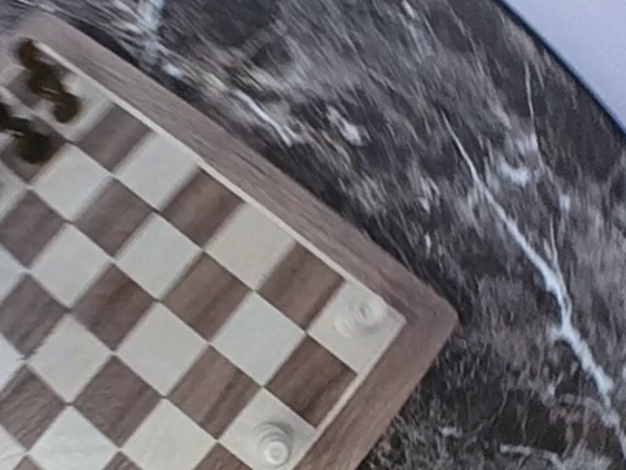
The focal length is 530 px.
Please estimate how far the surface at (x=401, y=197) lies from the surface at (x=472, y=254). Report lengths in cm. 5.2 cm
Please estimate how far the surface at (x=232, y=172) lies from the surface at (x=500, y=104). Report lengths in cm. 18.7 cm
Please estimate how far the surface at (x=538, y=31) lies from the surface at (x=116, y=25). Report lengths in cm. 31.1 cm
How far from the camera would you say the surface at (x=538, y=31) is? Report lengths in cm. 37.6 cm
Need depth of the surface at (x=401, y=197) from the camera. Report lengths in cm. 29.2 cm
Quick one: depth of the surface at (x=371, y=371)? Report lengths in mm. 231 mm
